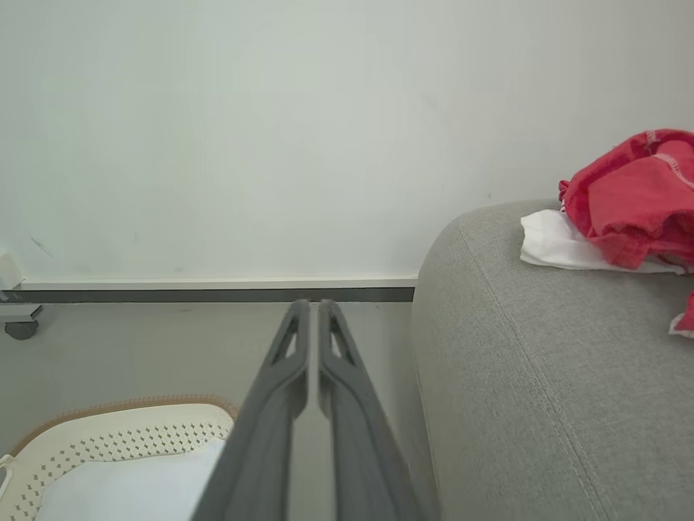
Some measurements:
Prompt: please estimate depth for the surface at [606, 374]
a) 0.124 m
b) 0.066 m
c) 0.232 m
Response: c

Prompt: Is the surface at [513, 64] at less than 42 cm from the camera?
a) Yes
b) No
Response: b

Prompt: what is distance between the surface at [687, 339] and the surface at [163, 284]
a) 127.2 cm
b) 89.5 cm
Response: b

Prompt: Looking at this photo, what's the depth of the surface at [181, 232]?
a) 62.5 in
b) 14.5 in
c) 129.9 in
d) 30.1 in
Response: d

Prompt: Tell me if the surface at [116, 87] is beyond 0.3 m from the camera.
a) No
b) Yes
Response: b

